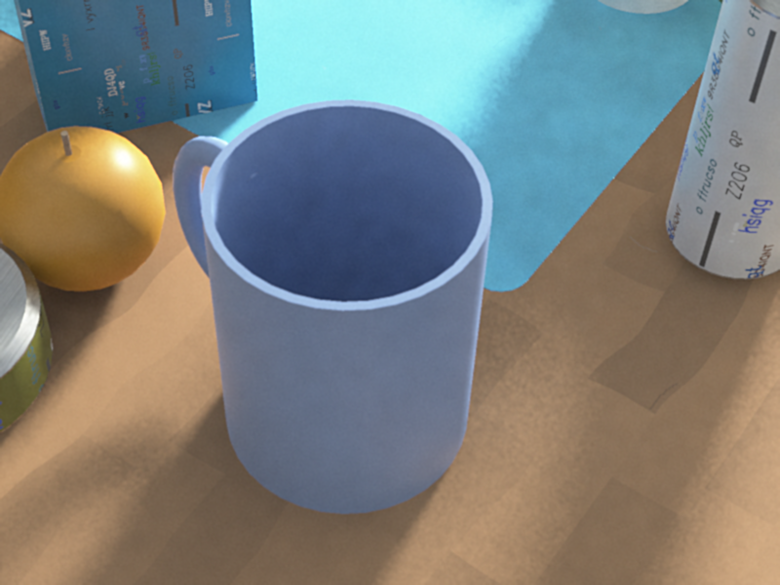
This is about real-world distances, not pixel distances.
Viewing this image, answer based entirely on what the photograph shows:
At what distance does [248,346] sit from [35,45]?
193mm

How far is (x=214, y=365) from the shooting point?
507mm

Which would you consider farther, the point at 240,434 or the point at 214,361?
the point at 214,361

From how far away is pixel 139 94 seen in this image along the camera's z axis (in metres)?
0.57

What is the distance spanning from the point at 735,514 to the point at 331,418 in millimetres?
151

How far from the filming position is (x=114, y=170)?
495mm

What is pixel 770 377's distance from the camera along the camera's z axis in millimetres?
510

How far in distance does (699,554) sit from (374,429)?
0.404 feet

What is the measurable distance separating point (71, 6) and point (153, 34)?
3.7 cm

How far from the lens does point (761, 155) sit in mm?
485

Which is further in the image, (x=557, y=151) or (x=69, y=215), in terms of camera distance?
(x=557, y=151)

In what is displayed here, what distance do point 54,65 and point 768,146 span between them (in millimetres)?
281

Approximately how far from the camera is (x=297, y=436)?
0.44m

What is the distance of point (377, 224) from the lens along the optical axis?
0.48 meters

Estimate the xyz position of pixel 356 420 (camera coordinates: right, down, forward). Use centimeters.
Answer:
(-1.1, 4.0, 42.5)

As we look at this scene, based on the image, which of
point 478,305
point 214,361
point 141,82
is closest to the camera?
point 478,305

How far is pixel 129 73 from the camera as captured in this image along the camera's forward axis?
56.3 cm

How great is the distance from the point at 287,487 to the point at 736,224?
0.20 m

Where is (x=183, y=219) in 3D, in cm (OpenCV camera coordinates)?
(-7.4, -2.6, 48.4)

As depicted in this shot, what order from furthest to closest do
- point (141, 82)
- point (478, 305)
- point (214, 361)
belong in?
1. point (141, 82)
2. point (214, 361)
3. point (478, 305)

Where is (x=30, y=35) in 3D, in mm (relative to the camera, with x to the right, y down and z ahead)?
(-141, -101, 532)

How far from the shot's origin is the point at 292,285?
19.56 inches
